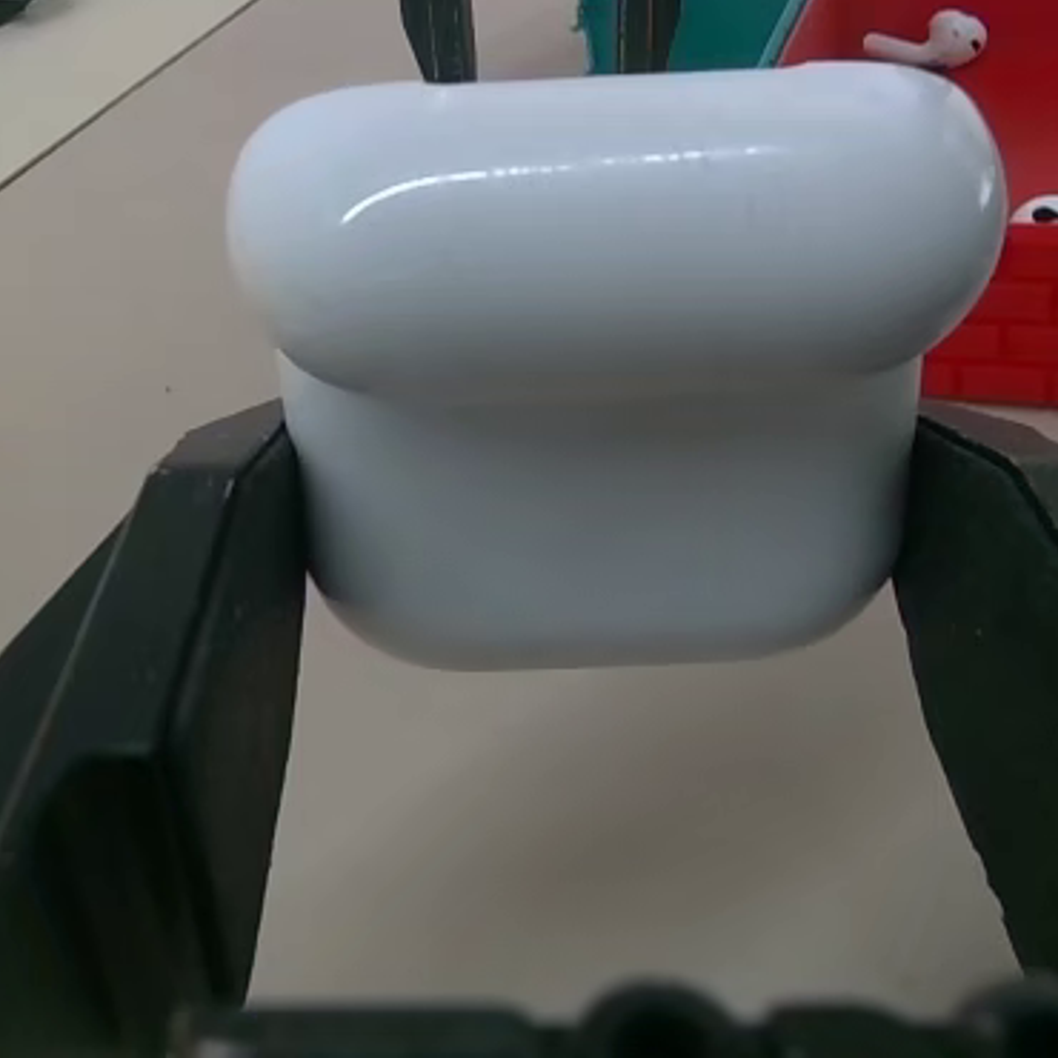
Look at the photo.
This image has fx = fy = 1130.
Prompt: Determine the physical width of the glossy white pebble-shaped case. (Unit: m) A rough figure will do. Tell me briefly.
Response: About 0.05m.

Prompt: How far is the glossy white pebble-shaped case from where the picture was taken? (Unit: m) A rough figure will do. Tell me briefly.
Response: Around 0.07m.

